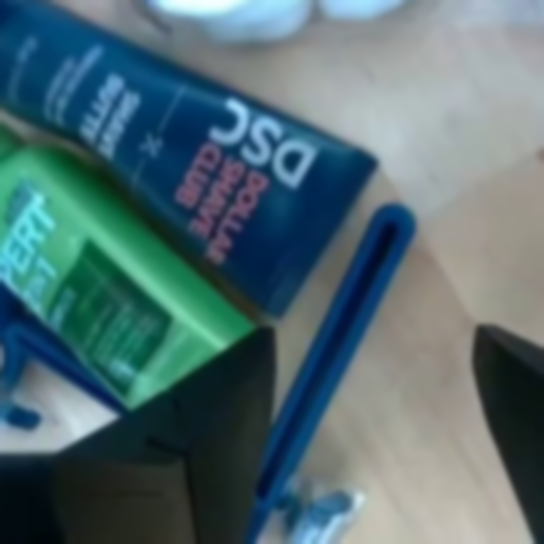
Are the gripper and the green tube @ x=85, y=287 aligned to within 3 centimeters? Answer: No
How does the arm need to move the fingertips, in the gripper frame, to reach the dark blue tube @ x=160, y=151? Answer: Left: 4.9 centimeters, then up: 4.2 centimeters, then forward: 1.1 centimeters
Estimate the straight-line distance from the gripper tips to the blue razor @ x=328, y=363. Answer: Approximately 1.5 centimeters
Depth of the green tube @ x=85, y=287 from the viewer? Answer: Approximately 11.4 centimeters
